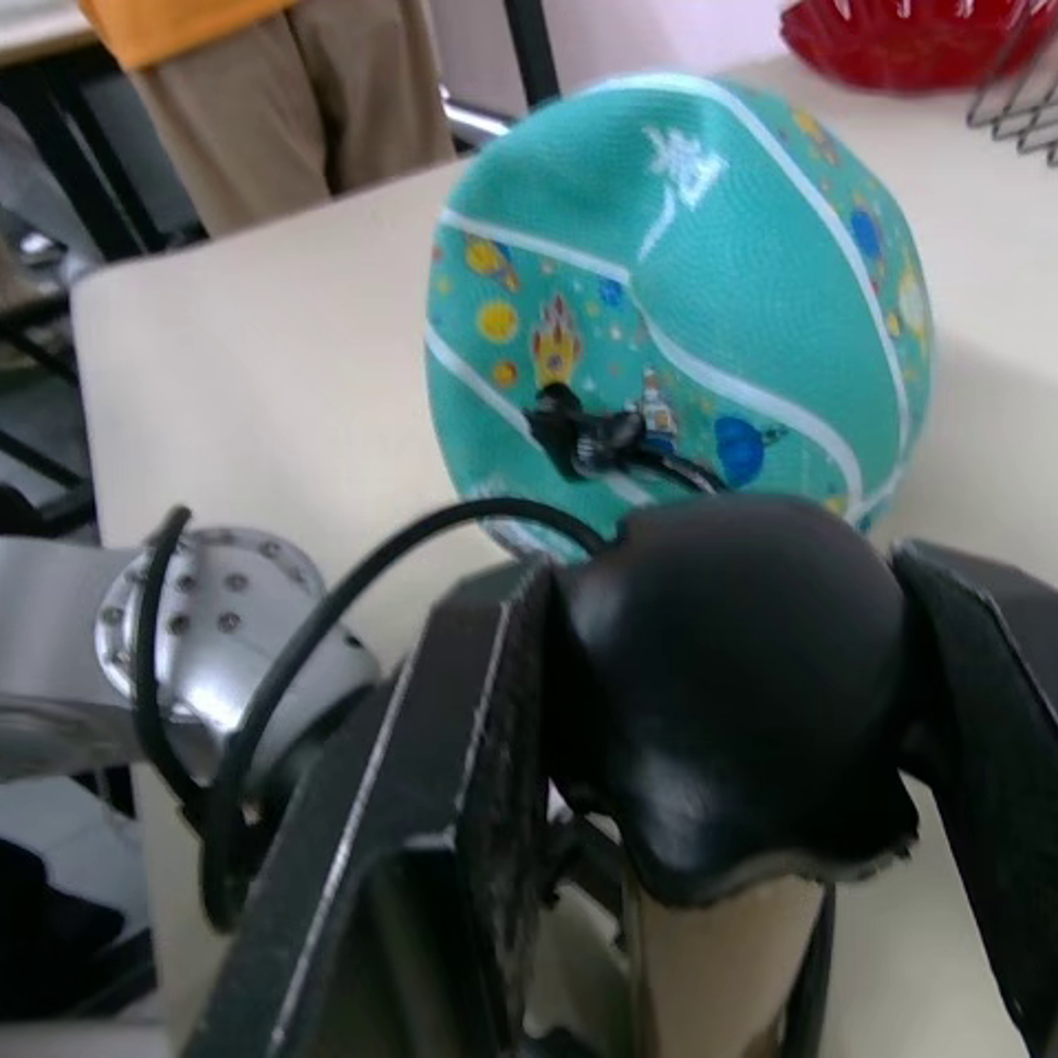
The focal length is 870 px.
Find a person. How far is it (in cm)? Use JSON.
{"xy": [270, 67], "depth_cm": 99.0}
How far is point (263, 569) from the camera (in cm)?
23.8
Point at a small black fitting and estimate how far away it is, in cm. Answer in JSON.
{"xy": [594, 433], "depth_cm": 25.1}
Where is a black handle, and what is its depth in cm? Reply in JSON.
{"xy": [730, 664], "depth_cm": 7.8}
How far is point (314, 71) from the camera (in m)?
1.040
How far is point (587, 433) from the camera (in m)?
0.252
